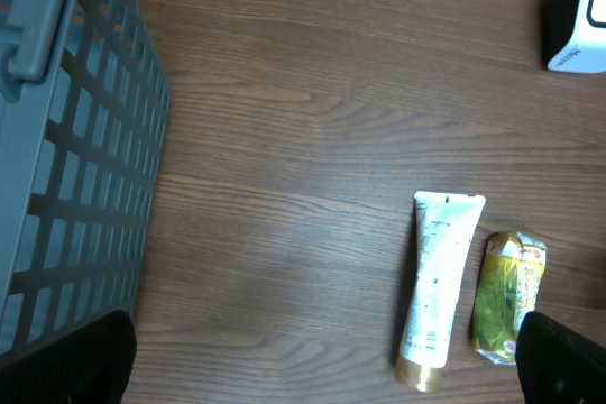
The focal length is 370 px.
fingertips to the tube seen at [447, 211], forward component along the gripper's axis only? About 28.5 centimeters.
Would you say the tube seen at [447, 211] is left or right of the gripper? Right.
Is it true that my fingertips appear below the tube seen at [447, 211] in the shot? Yes.
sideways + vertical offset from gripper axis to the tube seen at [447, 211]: Right by 13.9 centimeters, down by 11.2 centimeters.
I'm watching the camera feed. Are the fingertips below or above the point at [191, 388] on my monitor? Above.
